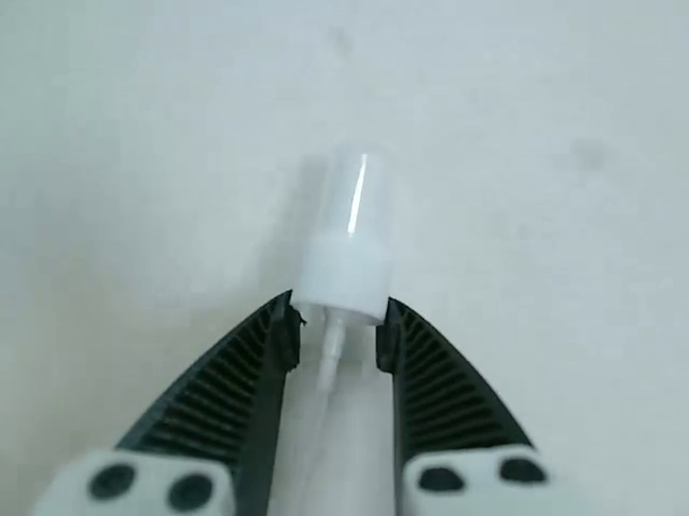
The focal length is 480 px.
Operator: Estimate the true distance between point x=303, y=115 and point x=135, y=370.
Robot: roughly 99 mm
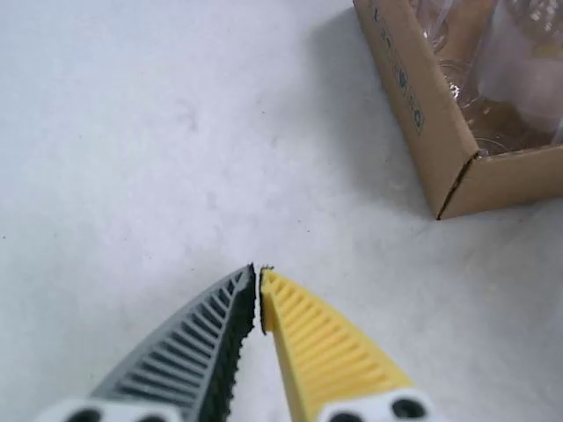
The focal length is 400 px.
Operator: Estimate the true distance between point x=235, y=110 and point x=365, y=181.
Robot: roughly 95 mm
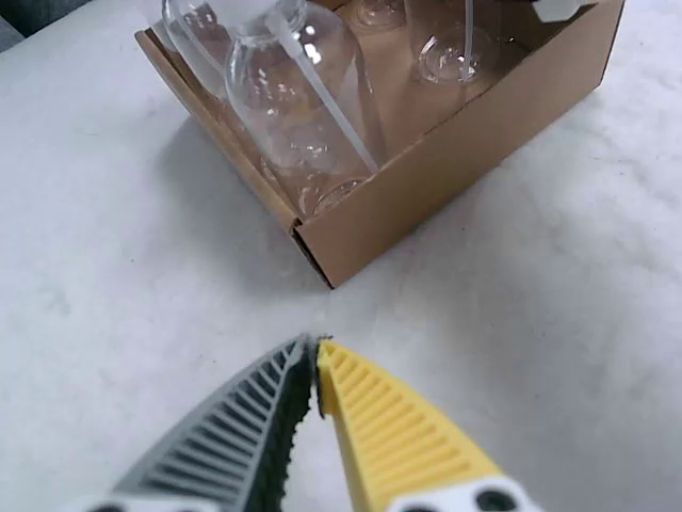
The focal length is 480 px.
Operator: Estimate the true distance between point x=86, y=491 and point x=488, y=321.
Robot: roughly 184 mm
